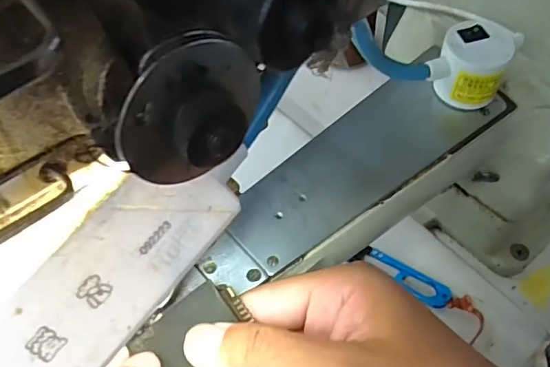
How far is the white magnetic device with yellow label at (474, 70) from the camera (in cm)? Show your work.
Edges: (491, 21), (449, 105)
True span ≈ 5.1 cm
Span in pixels = √((491 - 449)² + (105 - 21)²) = 94 px
Focal length ≈ 490 px
Depth = focal length × true span / span in pixels = 490 × 5.1 / 94 = 26.6 cm
